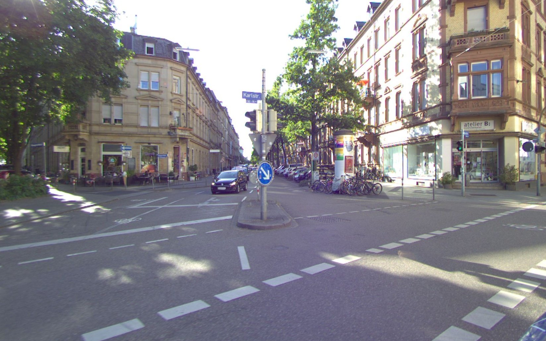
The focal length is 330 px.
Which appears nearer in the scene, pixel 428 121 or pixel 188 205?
pixel 188 205

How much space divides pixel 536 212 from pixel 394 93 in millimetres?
20332

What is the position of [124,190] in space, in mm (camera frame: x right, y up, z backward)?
(-11038, -1426, -24671)

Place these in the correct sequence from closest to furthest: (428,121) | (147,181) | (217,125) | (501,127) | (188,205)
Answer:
(188,205), (501,127), (428,121), (147,181), (217,125)

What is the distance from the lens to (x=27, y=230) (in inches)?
355

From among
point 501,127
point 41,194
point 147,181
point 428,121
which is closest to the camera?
point 41,194

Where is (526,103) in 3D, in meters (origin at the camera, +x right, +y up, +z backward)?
(16.64, 4.20, -21.29)

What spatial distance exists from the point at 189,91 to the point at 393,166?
2395 cm

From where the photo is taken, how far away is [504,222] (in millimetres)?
8751

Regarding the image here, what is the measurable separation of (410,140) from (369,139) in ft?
27.3

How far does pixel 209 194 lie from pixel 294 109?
10605 millimetres

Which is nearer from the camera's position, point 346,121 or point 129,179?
point 346,121

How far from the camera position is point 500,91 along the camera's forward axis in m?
20.2

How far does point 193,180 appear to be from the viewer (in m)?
35.7

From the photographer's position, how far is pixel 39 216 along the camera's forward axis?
11.5 metres

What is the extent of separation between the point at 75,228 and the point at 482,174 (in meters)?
24.0

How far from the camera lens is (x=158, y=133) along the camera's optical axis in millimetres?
33841

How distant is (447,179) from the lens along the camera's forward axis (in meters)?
21.0

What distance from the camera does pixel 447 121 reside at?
21334mm

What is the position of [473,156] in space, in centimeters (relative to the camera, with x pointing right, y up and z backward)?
(1641, 111, -2670)

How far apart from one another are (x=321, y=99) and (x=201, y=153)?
82.7ft

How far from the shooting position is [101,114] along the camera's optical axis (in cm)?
3207

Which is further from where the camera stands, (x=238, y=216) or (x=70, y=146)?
(x=70, y=146)
